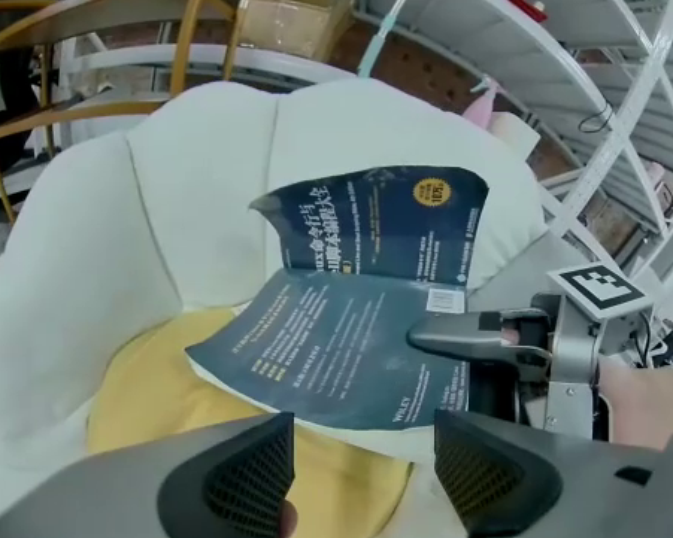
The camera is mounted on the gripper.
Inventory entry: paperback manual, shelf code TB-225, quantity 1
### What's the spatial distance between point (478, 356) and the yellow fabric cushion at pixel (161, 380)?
~30.9 centimetres

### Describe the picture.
A dark blue book with Chinese text lies open, cover up, on a white padded seat with a yellow cushion, with gripper jaws in the foreground and another gripper at the right.

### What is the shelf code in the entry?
TB-225

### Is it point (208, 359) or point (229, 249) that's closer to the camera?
point (208, 359)

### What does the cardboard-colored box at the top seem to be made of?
It seems to be made of cardboard.

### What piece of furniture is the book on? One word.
Chair

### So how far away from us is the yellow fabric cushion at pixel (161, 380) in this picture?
~20.0 centimetres

